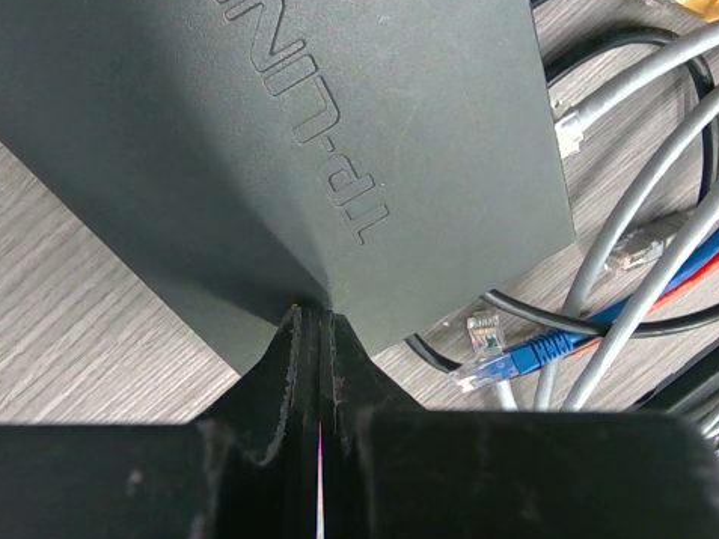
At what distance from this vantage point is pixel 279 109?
0.377ft

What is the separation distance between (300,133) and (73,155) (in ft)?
0.144

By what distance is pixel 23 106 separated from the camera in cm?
9.8

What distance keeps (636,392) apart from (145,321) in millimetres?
282

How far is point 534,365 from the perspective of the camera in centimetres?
21.1

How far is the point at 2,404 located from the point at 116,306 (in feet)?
0.143

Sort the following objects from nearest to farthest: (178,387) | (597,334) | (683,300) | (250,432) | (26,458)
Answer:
(26,458), (250,432), (178,387), (597,334), (683,300)

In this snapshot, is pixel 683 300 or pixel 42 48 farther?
pixel 683 300

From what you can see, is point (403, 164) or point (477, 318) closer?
point (403, 164)

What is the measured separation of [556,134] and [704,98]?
0.079 meters

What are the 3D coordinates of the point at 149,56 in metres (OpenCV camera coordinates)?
(-0.037, -0.037, 0.100)

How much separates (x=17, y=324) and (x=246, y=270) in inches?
2.54

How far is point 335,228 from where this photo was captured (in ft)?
0.452

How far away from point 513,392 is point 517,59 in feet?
0.593

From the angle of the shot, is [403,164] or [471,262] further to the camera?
[471,262]

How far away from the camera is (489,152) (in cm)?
14.0

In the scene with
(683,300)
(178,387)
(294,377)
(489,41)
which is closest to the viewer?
(294,377)

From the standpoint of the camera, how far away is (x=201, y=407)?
195 mm

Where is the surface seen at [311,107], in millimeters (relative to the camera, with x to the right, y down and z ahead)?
(-10, -32, 117)

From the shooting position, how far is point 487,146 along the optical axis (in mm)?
139

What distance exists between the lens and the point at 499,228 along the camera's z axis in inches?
6.20

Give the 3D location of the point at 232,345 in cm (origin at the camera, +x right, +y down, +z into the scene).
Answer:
(-3.2, 1.9, 15.1)

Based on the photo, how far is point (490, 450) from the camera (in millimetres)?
34
